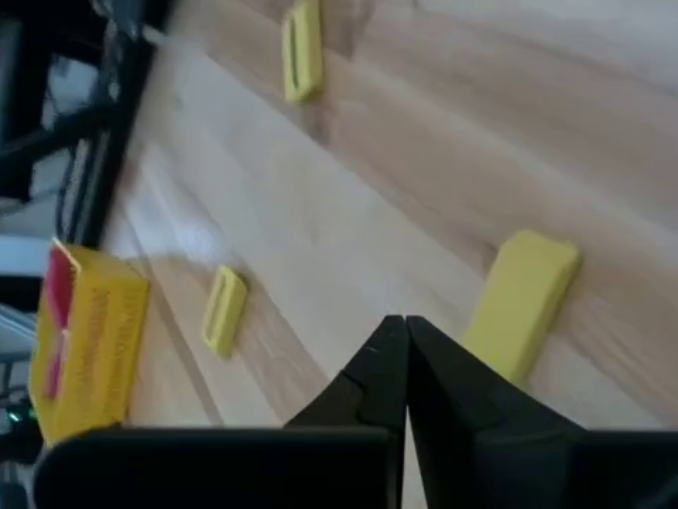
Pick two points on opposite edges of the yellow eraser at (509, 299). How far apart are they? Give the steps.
True size ~ 2.3 cm
Endpoints: (485, 289), (551, 318)
Apparent size = sqrt((551 - 485)**2 + (318 - 289)**2) = 72 px
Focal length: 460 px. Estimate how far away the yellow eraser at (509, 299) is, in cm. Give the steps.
Depth = focal length * true size / apparent size = 460 * 2.3 / 72 = 14.7 cm
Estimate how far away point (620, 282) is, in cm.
13.3
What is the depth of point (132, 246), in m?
0.440
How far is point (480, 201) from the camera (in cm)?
16.8
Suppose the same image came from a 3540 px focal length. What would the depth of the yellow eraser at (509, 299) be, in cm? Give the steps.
Depth = focal length * true size / apparent size = 3540 * 2.3 / 72 = 113.1 cm
